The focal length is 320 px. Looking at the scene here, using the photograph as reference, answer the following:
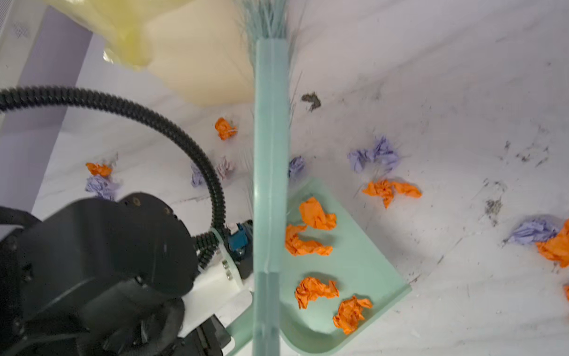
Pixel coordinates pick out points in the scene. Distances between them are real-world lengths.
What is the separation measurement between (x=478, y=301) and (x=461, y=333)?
0.118ft

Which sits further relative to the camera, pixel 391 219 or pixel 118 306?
pixel 391 219

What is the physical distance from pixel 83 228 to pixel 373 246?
0.306 metres

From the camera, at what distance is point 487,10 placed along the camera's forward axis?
1.407ft

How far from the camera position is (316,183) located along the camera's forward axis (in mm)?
389

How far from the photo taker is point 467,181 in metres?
0.374

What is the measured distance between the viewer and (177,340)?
8.80 inches

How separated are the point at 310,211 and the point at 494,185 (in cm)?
20.2

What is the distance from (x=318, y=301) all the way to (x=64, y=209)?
28.1cm

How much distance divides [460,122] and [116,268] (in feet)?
1.308

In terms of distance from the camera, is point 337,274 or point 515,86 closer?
point 337,274

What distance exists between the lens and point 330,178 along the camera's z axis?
423 mm

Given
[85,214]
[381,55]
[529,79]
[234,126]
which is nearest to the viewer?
[85,214]

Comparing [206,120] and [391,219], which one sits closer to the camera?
[391,219]

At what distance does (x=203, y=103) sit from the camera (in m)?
0.498

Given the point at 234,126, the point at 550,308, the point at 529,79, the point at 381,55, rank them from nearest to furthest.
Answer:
the point at 550,308
the point at 529,79
the point at 381,55
the point at 234,126

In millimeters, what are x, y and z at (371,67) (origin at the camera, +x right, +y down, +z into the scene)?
(116, -137, 453)

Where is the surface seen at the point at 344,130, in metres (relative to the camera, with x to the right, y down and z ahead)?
(0.078, -0.058, 0.438)

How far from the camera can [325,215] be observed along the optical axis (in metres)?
0.365

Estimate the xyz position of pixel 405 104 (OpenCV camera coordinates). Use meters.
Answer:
(0.151, -0.084, 0.424)

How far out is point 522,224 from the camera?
0.336 metres

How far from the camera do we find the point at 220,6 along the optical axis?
13.21 inches

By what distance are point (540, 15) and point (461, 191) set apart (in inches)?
8.43
